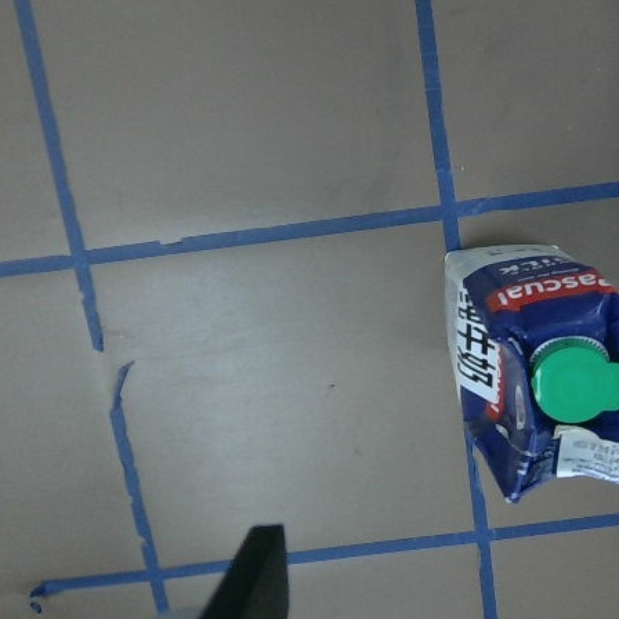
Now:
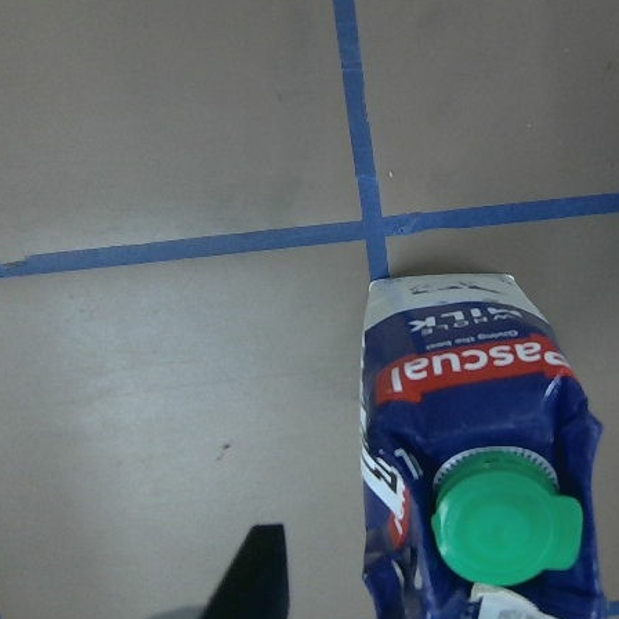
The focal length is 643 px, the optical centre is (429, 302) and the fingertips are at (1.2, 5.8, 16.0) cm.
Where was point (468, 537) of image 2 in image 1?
[555, 390]
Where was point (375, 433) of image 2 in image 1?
[495, 328]
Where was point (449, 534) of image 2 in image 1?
[543, 388]
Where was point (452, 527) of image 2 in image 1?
[545, 383]
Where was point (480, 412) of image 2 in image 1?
[559, 315]
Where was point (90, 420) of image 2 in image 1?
[227, 367]
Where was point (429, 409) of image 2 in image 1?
[525, 315]
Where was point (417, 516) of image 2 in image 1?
[523, 377]
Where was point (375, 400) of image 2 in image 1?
[489, 311]
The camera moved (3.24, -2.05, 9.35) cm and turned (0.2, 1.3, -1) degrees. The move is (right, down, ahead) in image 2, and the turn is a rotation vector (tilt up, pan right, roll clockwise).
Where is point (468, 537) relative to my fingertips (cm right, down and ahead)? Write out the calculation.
In image 1: (555, 390)
Lens distortion: small
With the camera's turn undone = (555, 390) rotated by (-0.2, -1.3, 1) degrees = (538, 394)
Shift in y = 394 - 537 = -143 px
Pixels from centre = 394 - 302 = 92 px
Depth = (focal length * move down - pixels from centre * move ahead) / shift = (643 * (-2.05) - 92 * 9.35) / (-143) = (-1318.15 - 860.2) / (-143) = -2178.35 / (-143) = 15.2 cm
Right of the camera = (x - centre x) * depth / focal length = (468 - 429) * 15.2 / 643 = 0.9 cm
Down from the camera = (y - centre y) * depth / focal length = (537 - 302) * 15.2 / 643 = 5.6 cm
From the fingertips = (right, down, depth) - fingertips = (0.9, 5.6, 15.2) - (1.2, 5.8, 16.0) = (-0.3, -0.2, -0.8) cm
Would closing now pinch that exact spot? yes
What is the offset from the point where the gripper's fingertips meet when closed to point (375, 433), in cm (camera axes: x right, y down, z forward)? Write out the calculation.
In image 1: (495, 328)
Lens distortion: small
With the camera's turn undone = (495, 328) rotated by (-0.2, -1.3, 1) degrees = (480, 331)
Shift in x = 480 - 375 = 105 px
Pixels from centre = 480 - 429 = 51 px
Depth = (focal length * move right - pixels from centre * move ahead) / shift = (643 * 3.24 - 51 * 9.35) / 105 = (2083.32 - 476.85) / 105 = 1606.47 / 105 = 15.3 cm
Right of the camera = (x - centre x) * depth / focal length = (375 - 429) * 15.3 / 643 = -1.3 cm
Down from the camera = (y - centre y) * depth / focal length = (433 - 302) * 15.3 / 643 = 3.1 cm
From the fingertips = (right, down, depth) - fingertips = (-1.3, 3.1, 15.3) - (1.2, 5.8, 16.0) = (-2.5, -2.7, -0.7) cm
Would closing now pinch that exact spot? no
